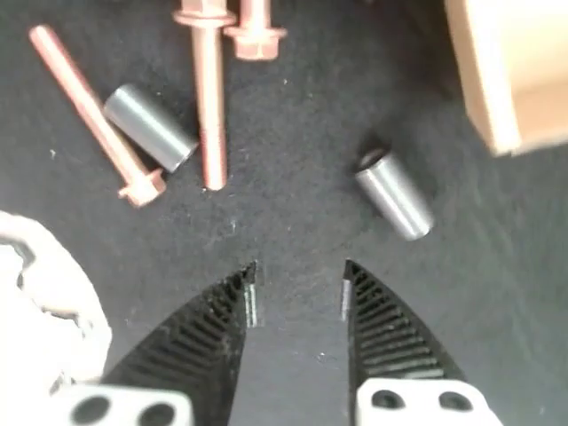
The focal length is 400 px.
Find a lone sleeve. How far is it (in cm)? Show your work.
Location: (395, 196)
Endpoints: (365, 152), (424, 235)
Apparent size = √((424 - 365)² + (235 - 152)²) = 102 px
True size ≈ 4.7 cm
Distance from the camera = focal length × true size / apparent size = 400 × 4.7 / 102 = 18.4 cm
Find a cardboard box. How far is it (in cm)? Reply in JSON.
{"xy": [515, 72], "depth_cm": 15.2}
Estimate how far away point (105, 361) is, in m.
0.260
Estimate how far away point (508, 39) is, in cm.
14.7
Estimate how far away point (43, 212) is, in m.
0.209
